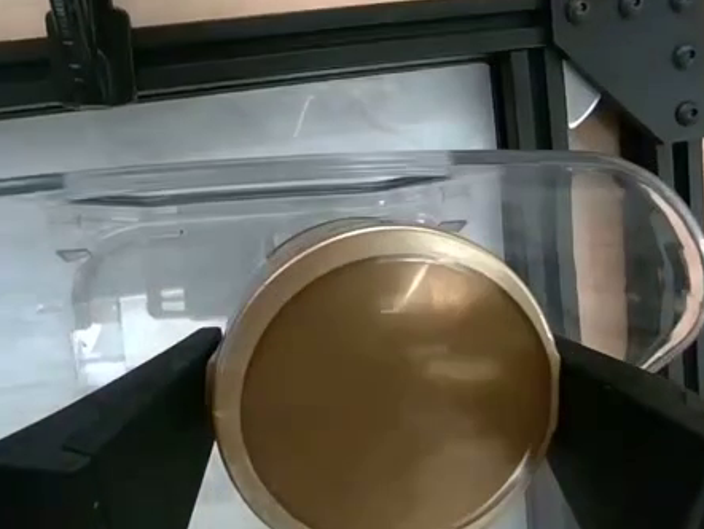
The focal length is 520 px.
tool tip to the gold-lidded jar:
2.6 cm.
